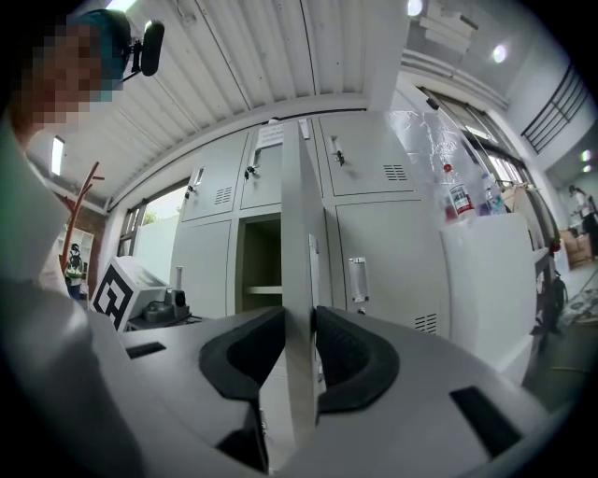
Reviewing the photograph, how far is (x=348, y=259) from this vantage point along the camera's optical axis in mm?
332

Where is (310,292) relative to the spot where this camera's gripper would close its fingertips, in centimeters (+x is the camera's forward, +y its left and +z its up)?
(0.4, -1.5, 0.8)

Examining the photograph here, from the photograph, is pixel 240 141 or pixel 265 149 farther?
pixel 240 141

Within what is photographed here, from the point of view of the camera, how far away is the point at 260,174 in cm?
45.8

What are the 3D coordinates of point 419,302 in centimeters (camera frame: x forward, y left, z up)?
(27.0, -29.3, -16.3)

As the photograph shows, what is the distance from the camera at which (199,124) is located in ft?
4.096

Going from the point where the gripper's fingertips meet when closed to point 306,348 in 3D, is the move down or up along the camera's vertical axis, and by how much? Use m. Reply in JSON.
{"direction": "down", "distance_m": 0.036}

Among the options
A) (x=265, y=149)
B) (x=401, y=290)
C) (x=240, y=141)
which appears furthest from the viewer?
(x=240, y=141)

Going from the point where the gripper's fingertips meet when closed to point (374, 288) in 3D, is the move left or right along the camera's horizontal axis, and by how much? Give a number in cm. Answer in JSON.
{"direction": "right", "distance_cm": 18.2}

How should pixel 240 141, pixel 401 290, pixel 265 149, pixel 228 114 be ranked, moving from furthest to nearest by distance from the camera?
pixel 228 114 > pixel 240 141 > pixel 265 149 > pixel 401 290

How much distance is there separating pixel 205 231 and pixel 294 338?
1.572ft

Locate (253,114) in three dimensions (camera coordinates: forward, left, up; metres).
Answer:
(1.172, 0.495, 1.304)

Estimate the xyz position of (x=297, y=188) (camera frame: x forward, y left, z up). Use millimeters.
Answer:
(124, 3, 45)

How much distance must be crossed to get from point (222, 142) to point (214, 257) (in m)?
0.575

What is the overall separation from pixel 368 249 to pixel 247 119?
5.552 feet

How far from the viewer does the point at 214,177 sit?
50.3cm

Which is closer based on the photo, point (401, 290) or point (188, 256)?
point (401, 290)

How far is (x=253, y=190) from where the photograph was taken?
0.441 metres

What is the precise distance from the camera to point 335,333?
0.079 m

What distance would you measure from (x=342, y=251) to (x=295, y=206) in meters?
0.252

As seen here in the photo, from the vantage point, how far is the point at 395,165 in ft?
1.247

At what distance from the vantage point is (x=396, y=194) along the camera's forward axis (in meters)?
0.354

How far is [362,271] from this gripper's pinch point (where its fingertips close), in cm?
26.4

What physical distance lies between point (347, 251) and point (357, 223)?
80 millimetres

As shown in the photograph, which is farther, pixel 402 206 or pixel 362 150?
pixel 362 150

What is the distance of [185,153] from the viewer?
1.410m

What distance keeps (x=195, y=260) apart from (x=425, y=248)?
0.695m
